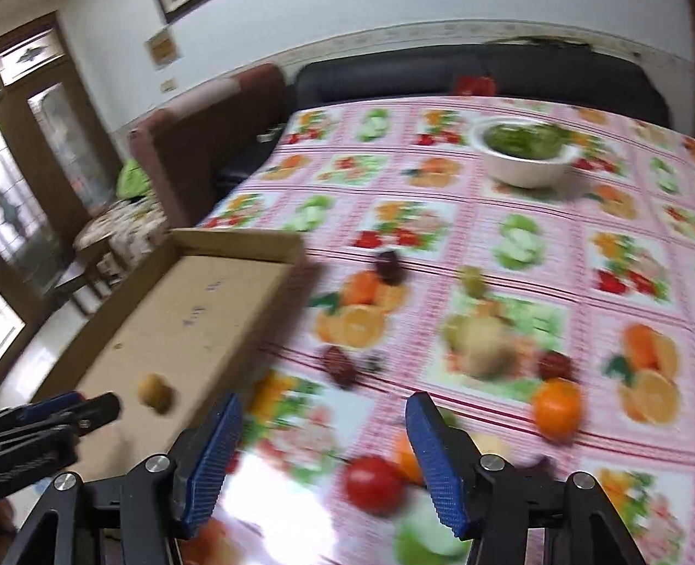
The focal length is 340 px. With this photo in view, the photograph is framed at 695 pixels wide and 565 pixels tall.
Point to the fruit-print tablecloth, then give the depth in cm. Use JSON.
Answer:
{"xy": [560, 240], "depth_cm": 28.4}

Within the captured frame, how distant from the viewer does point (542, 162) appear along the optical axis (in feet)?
0.99

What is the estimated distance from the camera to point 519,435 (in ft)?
0.56

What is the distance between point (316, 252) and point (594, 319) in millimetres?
274

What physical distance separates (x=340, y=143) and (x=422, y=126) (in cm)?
13.9

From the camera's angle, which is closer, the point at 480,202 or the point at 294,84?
the point at 480,202

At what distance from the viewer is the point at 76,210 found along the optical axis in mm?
2283

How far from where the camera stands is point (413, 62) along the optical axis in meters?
1.26

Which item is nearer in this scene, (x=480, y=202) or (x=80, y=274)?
(x=480, y=202)

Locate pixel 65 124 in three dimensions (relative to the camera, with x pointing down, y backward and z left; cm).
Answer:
(-151.8, -197.8, 246.6)

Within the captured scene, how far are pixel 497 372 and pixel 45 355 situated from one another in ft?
9.25

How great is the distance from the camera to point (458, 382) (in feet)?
0.69

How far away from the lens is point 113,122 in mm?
2420

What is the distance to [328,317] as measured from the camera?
0.914 feet

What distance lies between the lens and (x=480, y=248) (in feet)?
0.99

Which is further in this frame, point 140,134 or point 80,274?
point 80,274

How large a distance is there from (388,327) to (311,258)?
12.7 cm

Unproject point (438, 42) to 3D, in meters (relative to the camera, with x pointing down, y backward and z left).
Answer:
(-1.182, -1.304, -0.466)
